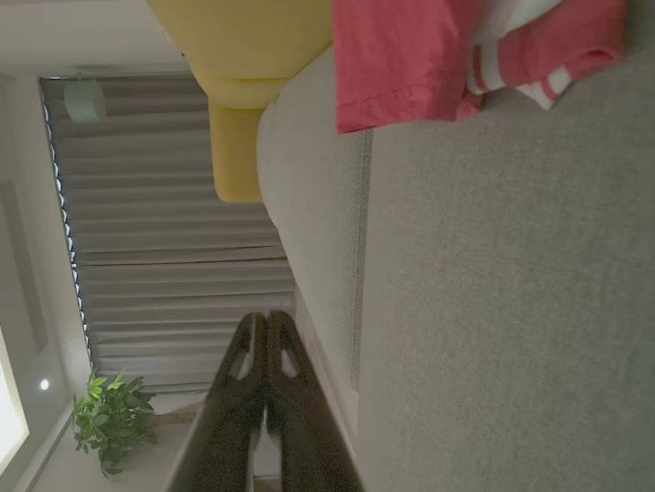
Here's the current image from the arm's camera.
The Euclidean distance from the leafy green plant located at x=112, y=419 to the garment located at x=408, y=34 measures twelve feet.
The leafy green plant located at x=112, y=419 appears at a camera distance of ten feet.
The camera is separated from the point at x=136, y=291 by twelve feet.
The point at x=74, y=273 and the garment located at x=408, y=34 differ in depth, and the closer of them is the garment located at x=408, y=34.
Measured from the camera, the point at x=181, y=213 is twelve feet away.
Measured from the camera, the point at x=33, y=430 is ten feet away.
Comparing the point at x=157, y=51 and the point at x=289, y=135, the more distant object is the point at x=157, y=51.
